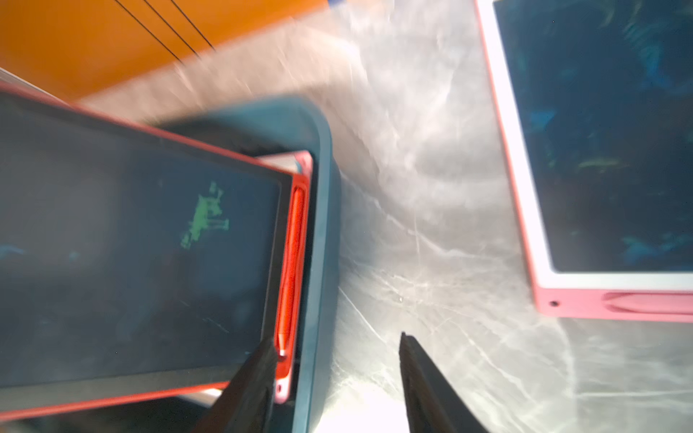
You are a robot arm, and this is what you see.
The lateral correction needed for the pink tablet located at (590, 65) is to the right.
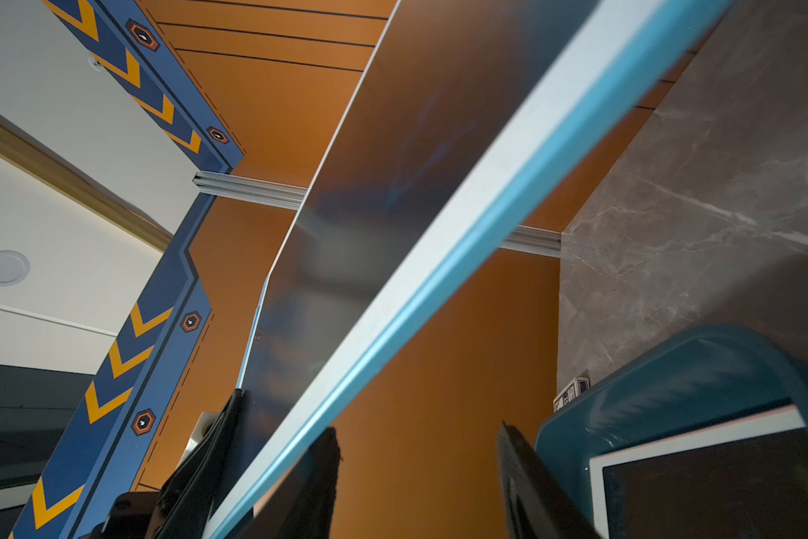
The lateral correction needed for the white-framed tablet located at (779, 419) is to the right.
